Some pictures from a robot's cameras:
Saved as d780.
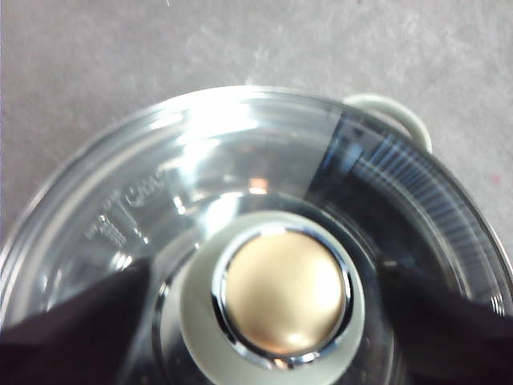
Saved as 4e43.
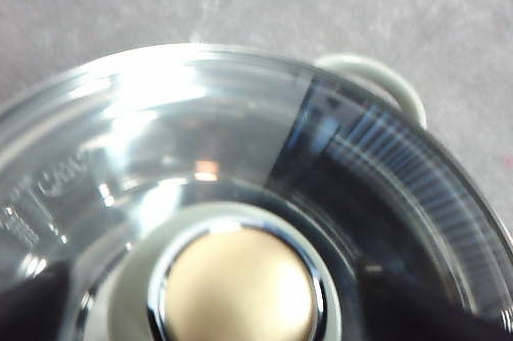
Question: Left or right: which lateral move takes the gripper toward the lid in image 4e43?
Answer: left

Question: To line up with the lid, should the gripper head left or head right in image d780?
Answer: left

